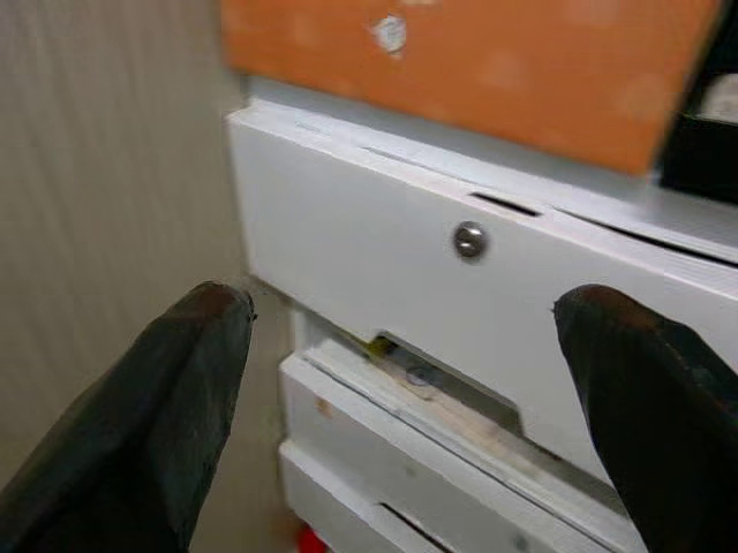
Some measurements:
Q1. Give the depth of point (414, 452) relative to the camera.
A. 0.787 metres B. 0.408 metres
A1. B

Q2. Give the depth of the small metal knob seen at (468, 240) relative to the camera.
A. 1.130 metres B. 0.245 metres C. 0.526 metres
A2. B

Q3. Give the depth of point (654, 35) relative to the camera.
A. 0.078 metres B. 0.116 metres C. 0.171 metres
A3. C

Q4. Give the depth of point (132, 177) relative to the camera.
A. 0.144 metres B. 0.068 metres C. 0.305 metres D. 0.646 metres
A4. C

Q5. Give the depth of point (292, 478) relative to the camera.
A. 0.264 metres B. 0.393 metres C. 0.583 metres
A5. C

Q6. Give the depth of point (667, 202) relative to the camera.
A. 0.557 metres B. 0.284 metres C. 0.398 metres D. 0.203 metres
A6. D

